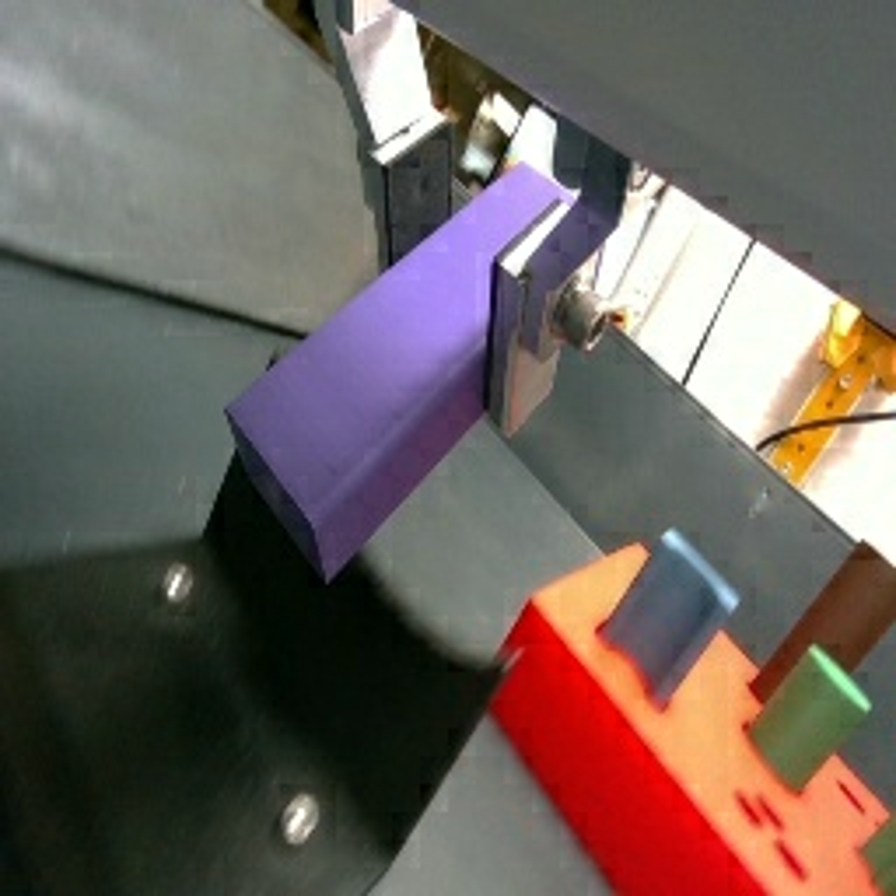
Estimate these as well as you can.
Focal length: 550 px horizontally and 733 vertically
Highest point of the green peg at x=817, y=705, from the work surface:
0.099 meters
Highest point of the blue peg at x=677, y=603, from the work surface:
0.099 meters
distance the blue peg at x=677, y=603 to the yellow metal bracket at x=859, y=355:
0.398 meters
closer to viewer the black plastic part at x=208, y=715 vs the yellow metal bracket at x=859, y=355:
The black plastic part
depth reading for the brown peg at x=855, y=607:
0.324 meters
